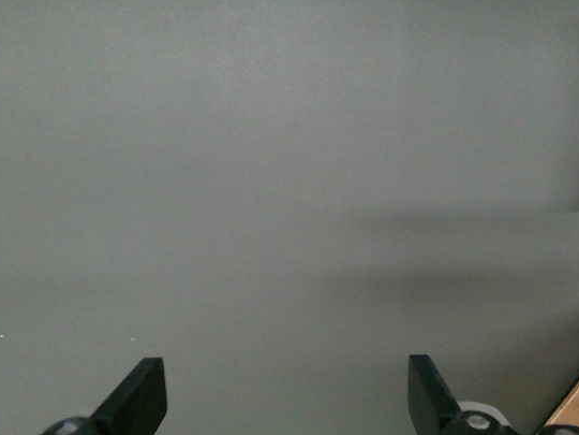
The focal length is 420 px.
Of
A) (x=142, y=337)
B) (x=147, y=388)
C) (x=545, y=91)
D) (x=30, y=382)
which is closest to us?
(x=147, y=388)

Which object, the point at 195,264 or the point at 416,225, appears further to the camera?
the point at 195,264

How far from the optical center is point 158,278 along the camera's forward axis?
59.2 cm

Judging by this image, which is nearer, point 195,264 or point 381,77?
point 381,77

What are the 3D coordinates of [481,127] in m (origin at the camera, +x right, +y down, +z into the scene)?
(0.230, -0.108, 0.485)

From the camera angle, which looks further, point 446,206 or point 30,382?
point 30,382

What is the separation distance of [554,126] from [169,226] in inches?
19.63

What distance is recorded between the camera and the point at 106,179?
22.28 inches

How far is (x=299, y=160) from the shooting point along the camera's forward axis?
1.722ft

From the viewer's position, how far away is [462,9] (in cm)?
45.9

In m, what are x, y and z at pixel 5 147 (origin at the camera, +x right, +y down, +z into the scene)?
(-0.374, -0.092, 0.573)

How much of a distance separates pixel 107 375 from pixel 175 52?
1.578 ft

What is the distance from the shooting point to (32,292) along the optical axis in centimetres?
62.5

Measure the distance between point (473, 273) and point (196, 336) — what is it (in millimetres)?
396

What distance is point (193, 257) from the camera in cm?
57.7

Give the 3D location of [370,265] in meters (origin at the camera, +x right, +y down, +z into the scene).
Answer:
(0.108, 0.064, 0.546)

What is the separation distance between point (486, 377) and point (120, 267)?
1.762 feet

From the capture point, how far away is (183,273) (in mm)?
585

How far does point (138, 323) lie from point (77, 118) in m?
0.29

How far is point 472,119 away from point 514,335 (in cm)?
29.6

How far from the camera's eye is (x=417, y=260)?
535 mm

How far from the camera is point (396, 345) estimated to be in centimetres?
56.9

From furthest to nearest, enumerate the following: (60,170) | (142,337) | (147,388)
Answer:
(142,337) → (60,170) → (147,388)
